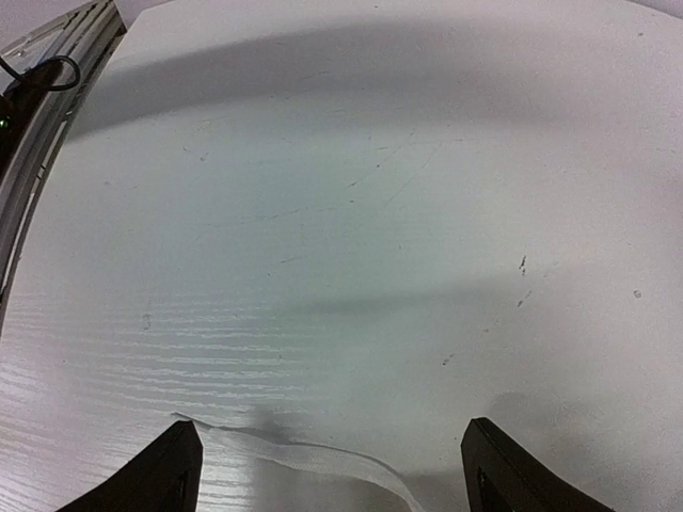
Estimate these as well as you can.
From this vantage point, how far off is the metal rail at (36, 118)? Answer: Roughly 21.5 cm from the viewpoint.
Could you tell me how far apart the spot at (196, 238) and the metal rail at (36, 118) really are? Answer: It comes to 21.2 cm.
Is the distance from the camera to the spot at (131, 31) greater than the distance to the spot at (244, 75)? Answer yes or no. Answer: yes
